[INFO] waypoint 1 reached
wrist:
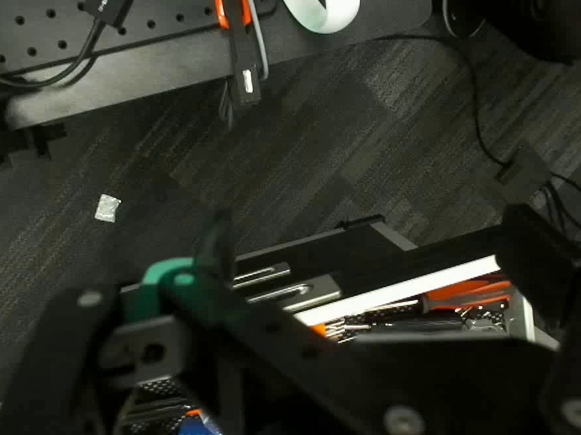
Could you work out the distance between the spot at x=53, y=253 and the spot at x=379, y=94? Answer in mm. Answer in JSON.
{"value_mm": 1000}
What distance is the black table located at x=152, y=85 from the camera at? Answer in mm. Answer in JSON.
{"value_mm": 494}
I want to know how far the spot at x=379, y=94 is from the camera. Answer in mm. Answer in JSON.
{"value_mm": 1372}
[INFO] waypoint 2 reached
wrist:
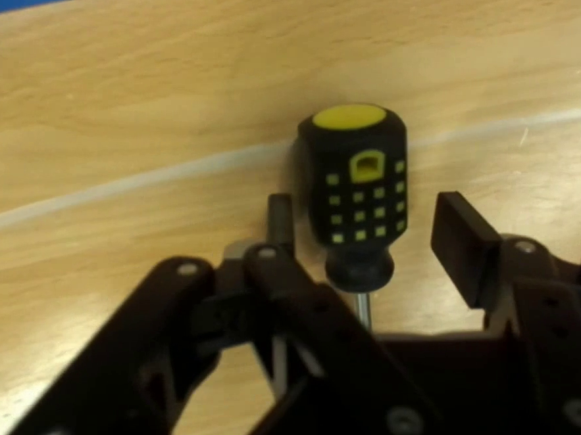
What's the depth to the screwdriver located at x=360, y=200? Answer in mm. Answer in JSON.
{"value_mm": 163}
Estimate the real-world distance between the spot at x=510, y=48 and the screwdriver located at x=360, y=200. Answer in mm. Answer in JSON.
{"value_mm": 85}
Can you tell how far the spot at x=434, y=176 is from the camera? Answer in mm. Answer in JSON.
{"value_mm": 194}
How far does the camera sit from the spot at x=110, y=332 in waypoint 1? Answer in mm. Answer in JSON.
{"value_mm": 98}
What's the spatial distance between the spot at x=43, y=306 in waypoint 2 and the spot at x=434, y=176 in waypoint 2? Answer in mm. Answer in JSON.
{"value_mm": 166}
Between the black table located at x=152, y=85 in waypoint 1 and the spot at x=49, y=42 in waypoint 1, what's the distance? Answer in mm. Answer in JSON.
{"value_mm": 99}
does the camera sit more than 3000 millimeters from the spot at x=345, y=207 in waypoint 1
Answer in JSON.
{"value": false}
